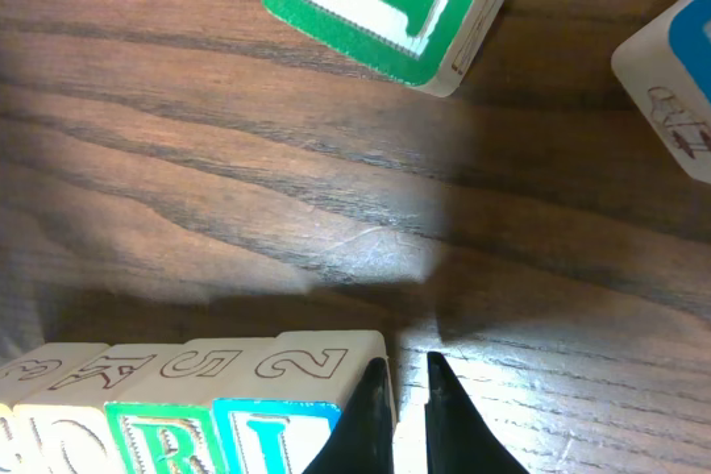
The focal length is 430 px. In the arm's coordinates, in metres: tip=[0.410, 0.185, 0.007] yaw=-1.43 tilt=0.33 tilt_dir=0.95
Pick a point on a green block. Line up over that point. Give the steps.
Green block: pixel (145, 423)
Going straight down, the gripper lands at: (408, 358)
Gap right in the picture ≈ -0.049 m
Gap up in the picture ≈ -0.003 m
Picture right, in the arm's axes = (cos(yaw), sin(yaw)) = (cos(-1.43), sin(-1.43)) = (0.140, -0.990)
Picture up, in the arm's axes = (-sin(yaw), cos(yaw)) = (0.990, 0.140)
Move = gap right * picture right + gap up * picture up = -0.049 * (0.140, -0.990) + (-0.003) * (0.990, 0.140) = (-0.010, 0.048) m
New position = tip + move = (0.410, 0.185) + (-0.010, 0.048) = (0.400, 0.233) m
Distance to move = sqrt((-0.010)^2 + 0.048^2) = 0.049 m
Lined up before moving (within 0.02 m)? 0.049 >= 0.02, so no
